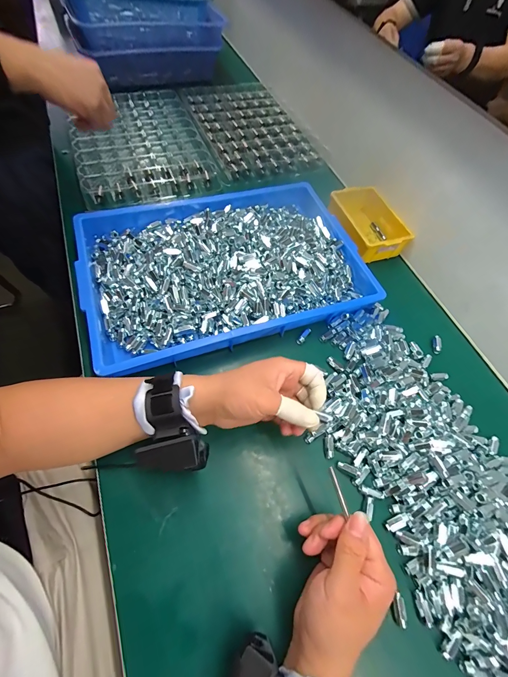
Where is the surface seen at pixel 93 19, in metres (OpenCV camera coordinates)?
(-0.347, -0.690, 0.636)

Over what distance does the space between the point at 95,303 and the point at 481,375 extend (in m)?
0.599

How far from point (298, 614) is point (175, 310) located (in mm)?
364

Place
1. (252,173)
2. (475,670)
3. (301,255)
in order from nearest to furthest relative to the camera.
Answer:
1. (475,670)
2. (301,255)
3. (252,173)

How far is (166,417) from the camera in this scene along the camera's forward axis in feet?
0.947

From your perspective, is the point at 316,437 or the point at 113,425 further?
the point at 316,437

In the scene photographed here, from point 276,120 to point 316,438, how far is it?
75.9 cm

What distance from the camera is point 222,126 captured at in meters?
0.683

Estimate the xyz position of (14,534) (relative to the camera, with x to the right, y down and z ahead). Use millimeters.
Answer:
(-299, 246, 363)

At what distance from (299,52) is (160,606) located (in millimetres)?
1236

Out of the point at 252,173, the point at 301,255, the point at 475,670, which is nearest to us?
the point at 475,670

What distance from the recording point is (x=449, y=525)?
0.321 m

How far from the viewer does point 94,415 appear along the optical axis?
12.40 inches

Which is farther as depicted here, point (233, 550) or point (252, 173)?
point (252, 173)

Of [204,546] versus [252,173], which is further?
[252,173]

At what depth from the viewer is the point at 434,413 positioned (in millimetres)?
389

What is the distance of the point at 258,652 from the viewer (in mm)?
235

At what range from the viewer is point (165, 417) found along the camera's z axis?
0.287m

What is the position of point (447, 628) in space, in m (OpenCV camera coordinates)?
(0.195, 0.292, 0.291)

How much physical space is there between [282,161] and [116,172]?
346 millimetres

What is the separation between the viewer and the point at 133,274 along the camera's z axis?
1.418 ft

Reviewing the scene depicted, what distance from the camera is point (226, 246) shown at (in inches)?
18.00

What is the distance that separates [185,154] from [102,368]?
1.652 ft
